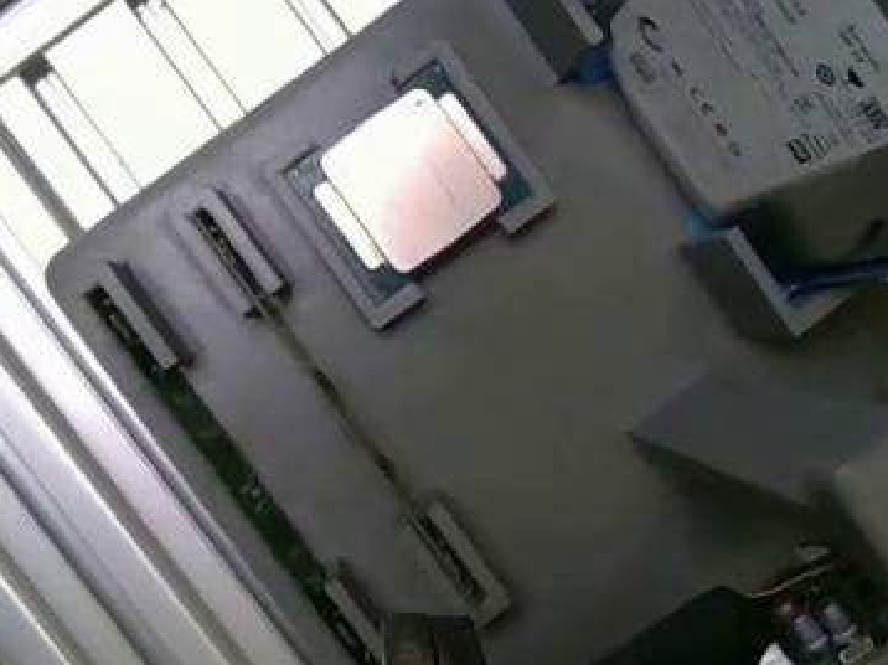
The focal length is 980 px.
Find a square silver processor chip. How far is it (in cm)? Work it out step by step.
Pixel: (417, 182)
Edge pixels: (343, 232), (468, 139)
Span in pixels = sqrt((468 - 343)**2 + (232 - 139)**2) = 156 px
True span ~ 4.4 cm
Distance from the camera = focal length * true span / span in pixels = 980 * 4.4 / 156 = 27.6 cm
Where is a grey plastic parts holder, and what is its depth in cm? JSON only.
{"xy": [576, 368], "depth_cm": 29.4}
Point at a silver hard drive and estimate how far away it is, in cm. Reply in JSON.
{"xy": [780, 33], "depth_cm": 20.0}
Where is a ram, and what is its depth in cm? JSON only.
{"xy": [231, 442], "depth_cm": 29.0}
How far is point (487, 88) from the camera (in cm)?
29.0
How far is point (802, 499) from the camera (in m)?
0.179
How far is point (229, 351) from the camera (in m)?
0.293
